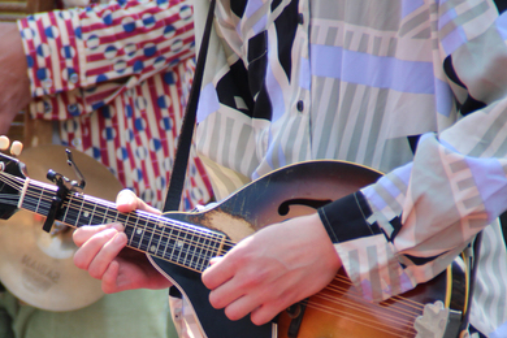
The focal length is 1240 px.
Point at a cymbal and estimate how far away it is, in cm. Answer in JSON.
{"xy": [44, 250], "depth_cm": 159.8}
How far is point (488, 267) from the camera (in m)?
1.30
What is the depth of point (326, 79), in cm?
128.7
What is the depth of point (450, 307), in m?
1.23
